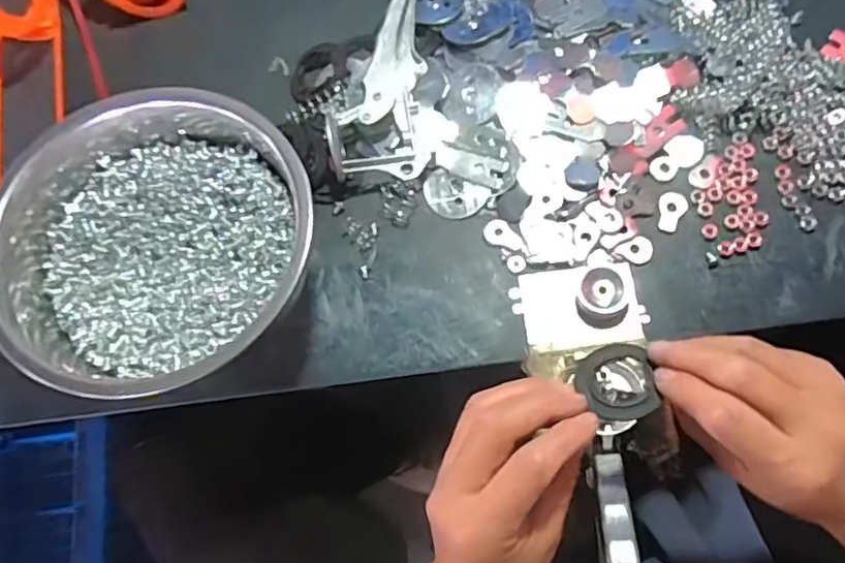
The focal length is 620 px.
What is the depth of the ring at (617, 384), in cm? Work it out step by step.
Edges: (606, 346), (633, 422)
Real size ≈ 4.2 cm
Size in pixels = √((633 - 606)² + (422 - 346)²) = 81 px
Depth = focal length × real size / size in pixels = 620 × 4.2 / 81 = 32.1 cm
